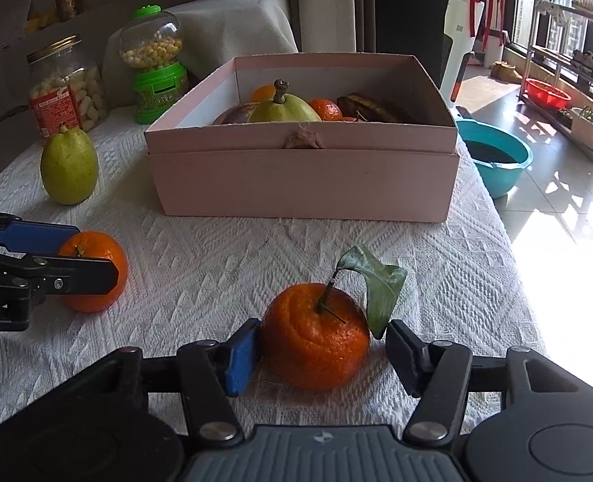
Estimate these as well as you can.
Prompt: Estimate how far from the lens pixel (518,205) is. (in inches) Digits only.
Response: 43

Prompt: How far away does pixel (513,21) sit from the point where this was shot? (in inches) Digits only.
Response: 92

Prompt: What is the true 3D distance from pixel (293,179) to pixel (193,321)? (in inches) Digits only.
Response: 4

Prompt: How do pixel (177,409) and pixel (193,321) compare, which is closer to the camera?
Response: pixel (177,409)

